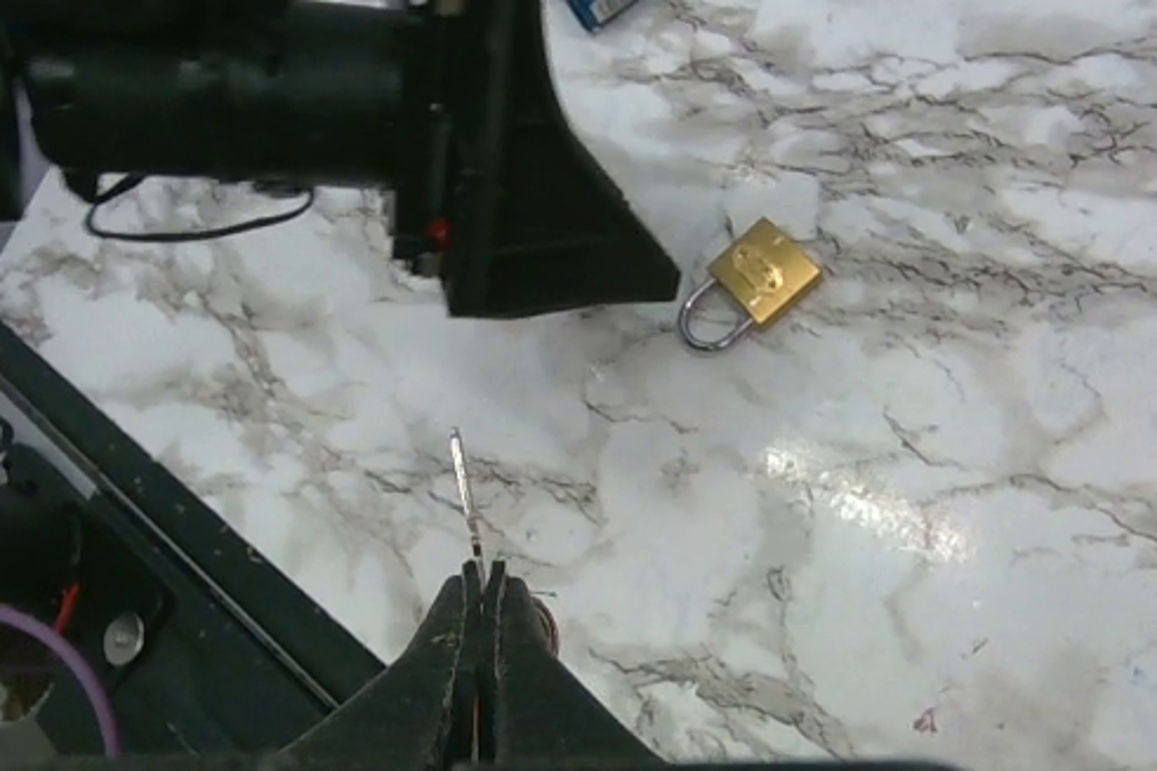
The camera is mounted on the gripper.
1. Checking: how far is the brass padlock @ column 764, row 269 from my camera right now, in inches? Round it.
Roughly 14 inches
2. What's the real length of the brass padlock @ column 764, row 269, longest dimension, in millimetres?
Roughly 58 millimetres
